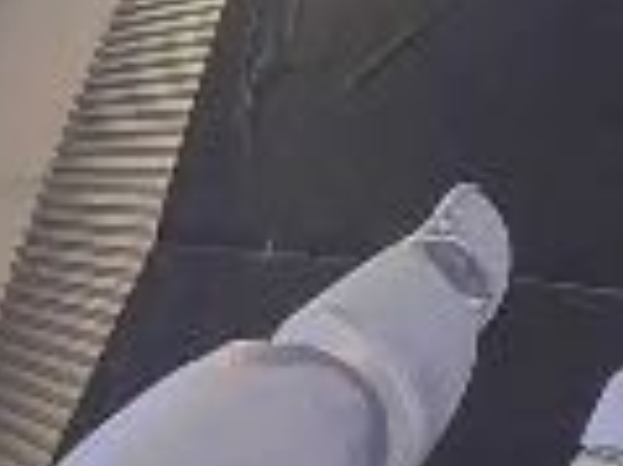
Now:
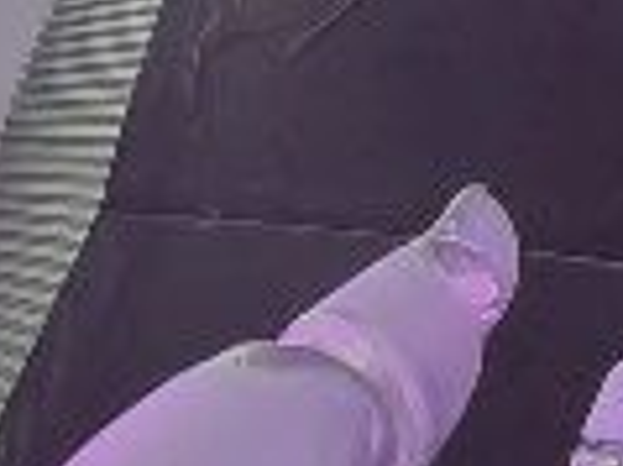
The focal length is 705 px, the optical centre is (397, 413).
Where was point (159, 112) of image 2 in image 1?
[214, 145]
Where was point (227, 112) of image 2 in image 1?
[283, 146]
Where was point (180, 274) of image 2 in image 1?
[238, 308]
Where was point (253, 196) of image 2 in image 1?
[311, 230]
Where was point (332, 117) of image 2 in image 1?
[389, 153]
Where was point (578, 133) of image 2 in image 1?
out of view
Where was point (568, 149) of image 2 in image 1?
out of view
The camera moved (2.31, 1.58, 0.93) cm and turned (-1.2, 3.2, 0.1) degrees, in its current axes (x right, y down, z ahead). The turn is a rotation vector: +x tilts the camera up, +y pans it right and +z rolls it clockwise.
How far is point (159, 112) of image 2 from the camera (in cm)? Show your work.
In image 1: (214, 145)
Lens distortion: too large to triangulate
Estimated depth: about 108.7 cm
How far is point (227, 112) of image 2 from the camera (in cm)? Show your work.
In image 1: (283, 146)
Lens distortion: too large to triangulate
Estimated depth: about 100.9 cm
